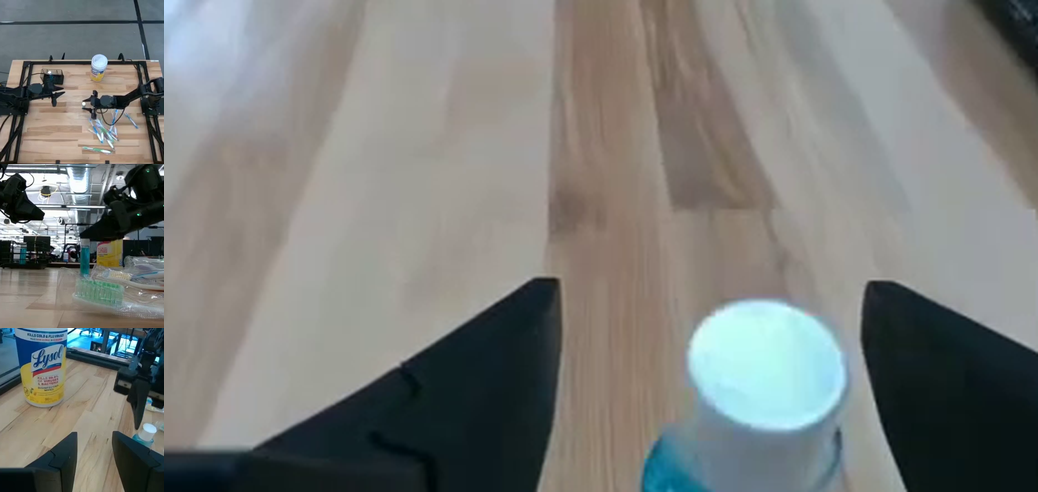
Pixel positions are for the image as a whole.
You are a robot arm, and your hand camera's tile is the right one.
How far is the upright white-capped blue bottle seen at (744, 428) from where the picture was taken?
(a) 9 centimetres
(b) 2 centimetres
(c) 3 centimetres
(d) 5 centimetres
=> (a) 9 centimetres
